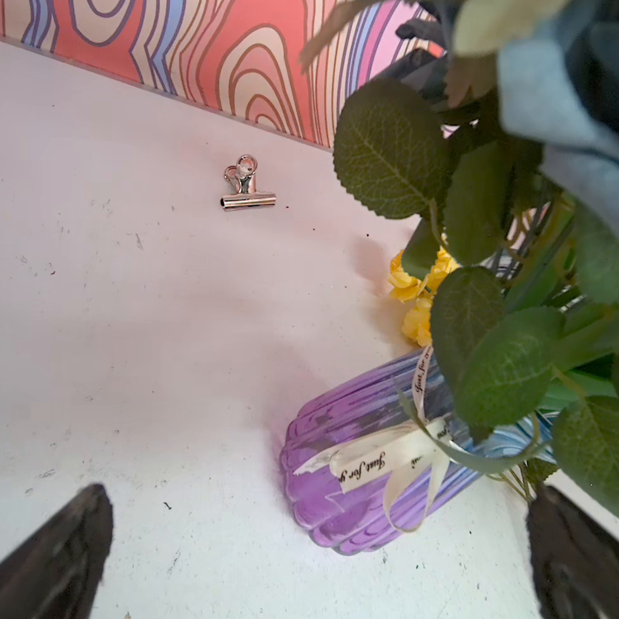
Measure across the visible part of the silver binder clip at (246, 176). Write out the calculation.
Real size ≈ 5.4 cm
Edges: (244, 155), (249, 207)
Apparent size = sqrt((249 - 244)^2 + (207 - 155)^2) = 52 px
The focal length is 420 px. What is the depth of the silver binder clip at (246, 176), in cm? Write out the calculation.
Distance from the camera = focal length * real size / apparent size = 420 * 5.4 / 52 = 43.6 cm
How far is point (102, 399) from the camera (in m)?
0.298
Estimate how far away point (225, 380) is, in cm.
34.7
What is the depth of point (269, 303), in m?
0.411
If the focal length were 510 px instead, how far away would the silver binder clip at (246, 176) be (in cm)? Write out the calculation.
Distance from the camera = focal length * real size / apparent size = 510 * 5.4 / 52 = 53.0 cm
